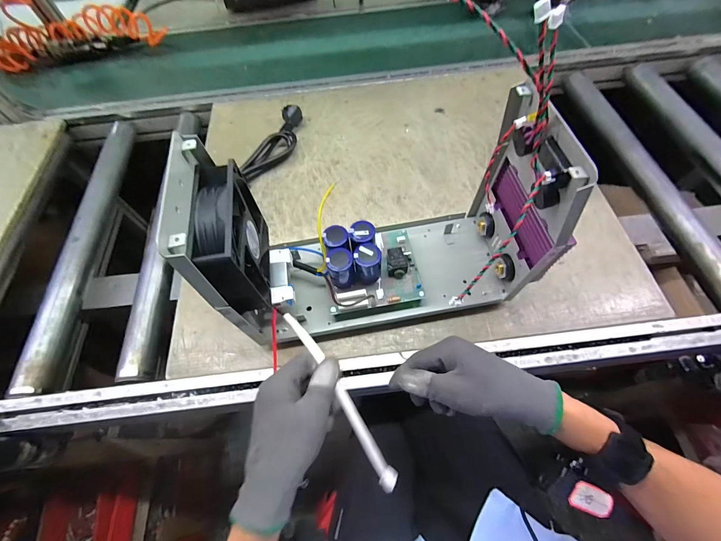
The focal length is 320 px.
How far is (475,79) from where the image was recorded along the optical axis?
70.6cm

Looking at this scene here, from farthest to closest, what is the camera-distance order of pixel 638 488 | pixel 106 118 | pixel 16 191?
pixel 106 118 > pixel 16 191 > pixel 638 488

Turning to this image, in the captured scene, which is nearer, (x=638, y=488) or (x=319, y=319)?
(x=638, y=488)

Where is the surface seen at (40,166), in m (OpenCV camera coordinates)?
(-0.665, -0.216, 0.660)

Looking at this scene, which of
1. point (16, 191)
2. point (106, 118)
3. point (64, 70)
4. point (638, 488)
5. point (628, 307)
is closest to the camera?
point (638, 488)

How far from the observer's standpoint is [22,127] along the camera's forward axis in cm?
71.0

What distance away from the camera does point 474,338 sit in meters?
0.431

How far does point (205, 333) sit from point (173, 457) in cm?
58.2

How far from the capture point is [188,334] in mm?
458

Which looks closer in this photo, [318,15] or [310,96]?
[310,96]

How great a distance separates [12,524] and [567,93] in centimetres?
146.6

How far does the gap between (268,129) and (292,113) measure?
69 millimetres

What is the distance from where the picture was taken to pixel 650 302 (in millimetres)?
441

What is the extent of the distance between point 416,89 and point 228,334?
0.626 m

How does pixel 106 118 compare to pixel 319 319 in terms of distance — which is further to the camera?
pixel 106 118

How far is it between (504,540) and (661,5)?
4.105 ft

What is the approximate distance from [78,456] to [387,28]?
1187 mm

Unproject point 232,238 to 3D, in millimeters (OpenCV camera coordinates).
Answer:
(-112, -28, 277)

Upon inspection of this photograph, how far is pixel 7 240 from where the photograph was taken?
22.73 inches

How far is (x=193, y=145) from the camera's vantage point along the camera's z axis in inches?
11.53

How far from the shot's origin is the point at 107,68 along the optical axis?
2.790ft

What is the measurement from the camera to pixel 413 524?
0.432 meters

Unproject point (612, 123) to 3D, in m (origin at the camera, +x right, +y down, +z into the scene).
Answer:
(0.507, -0.295, 0.639)
